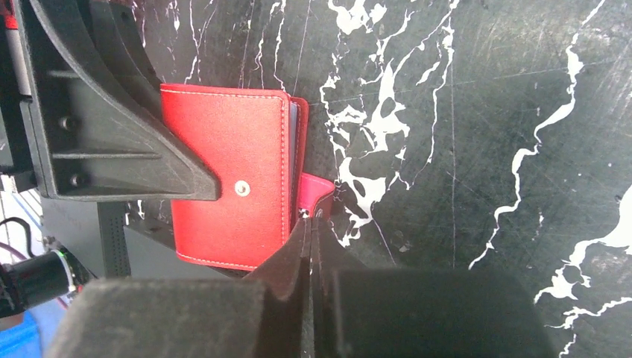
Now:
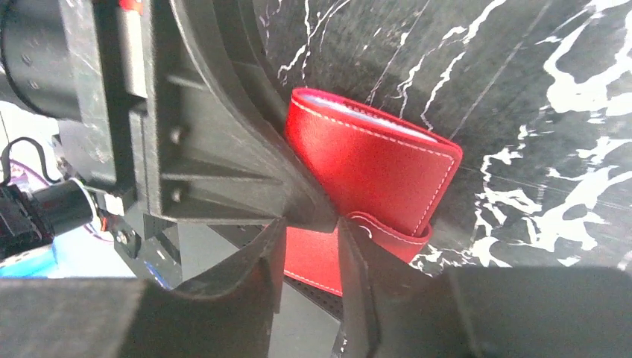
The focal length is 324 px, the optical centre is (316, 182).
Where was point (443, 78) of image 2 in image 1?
[278, 41]
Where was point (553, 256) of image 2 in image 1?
[390, 154]
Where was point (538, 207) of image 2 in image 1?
[364, 115]
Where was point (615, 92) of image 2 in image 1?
[370, 6]
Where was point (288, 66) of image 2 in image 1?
[189, 76]
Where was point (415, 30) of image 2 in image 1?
[254, 15]
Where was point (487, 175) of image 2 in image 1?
[326, 103]
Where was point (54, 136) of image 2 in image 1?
[41, 217]
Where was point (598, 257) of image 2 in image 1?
[414, 140]
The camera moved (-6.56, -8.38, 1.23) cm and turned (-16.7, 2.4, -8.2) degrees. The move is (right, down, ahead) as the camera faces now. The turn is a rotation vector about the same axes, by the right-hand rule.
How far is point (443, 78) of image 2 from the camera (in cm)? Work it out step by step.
Same point in image 1: (278, 41)
Lens distortion: small
Corrected for the turn = (278, 41) rotated by (16.7, -2.4, 8.2) degrees = (288, -99)
Disparity in y = -99 - 78 = -177 px
Pixels from centre = -99 - 182 = -281 px
Depth = (focal length × move down - pixels from centre × move ahead) / disparity = (324 × (-8.38) - (-281) × 1.23) / (-177) = (-2715.12 - (-345.63)) / (-177) = -2369.49 / (-177) = 13.4 cm
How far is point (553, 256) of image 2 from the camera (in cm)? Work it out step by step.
Same point in image 1: (390, 154)
Lens distortion: small
Corrected for the turn = (390, 154) rotated by (16.7, -2.4, 8.2) degrees = (391, 65)
Disparity in y = 65 - 256 = -191 px
Pixels from centre = 65 - 182 = -117 px
Depth = (focal length × move down - pixels from centre × move ahead) / disparity = (324 × (-8.38) - (-117) × 1.23) / (-191) = (-2715.12 - (-143.91)) / (-191) = -2571.21 / (-191) = 13.5 cm
